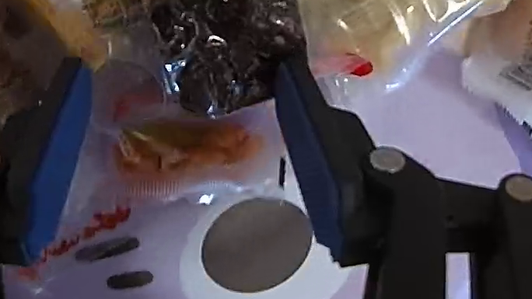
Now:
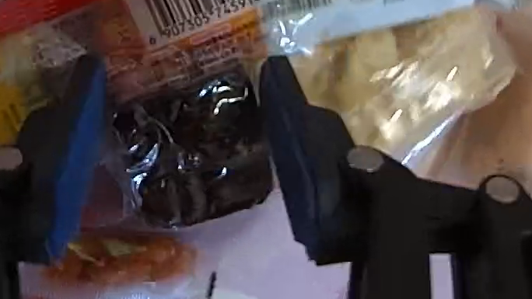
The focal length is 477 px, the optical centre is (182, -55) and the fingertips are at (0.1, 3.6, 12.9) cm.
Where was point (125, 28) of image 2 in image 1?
out of view
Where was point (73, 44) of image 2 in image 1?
out of view
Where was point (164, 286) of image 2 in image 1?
[239, 174]
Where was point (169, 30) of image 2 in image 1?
out of view
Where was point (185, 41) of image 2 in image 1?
out of view
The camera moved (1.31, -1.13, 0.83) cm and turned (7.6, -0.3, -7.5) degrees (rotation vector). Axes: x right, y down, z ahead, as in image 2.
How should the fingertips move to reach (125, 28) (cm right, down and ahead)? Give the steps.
Match in image 1: out of view, so can't triangulate
Estimated depth ~ 11.3 cm
Right of the camera = (x - centre x) * depth / focal length = (125 - 182) * 11.3 / 477 = -1.4 cm
Down from the camera = (y - centre y) * depth / focal length = (28 - (-55)) * 11.3 / 477 = 2.0 cm
From the fingertips = (right, down, depth) - fingertips = (-1.4, 2.0, 11.3) - (0.1, 3.6, 12.9) = (-1.5, -1.6, -1.6) cm
Between the fingers? no
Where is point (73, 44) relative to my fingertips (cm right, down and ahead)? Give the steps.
Match in image 1: out of view, so can't triangulate
Estimated depth ~ 11.4 cm
Right of the camera ~ -2.7 cm
Down from the camera ~ 2.5 cm
From the fingertips = (right, down, depth) - fingertips = (-2.7, 2.5, 11.4) - (0.1, 3.6, 12.9) = (-2.8, -1.1, -1.5) cm
Between the fingers? maybe
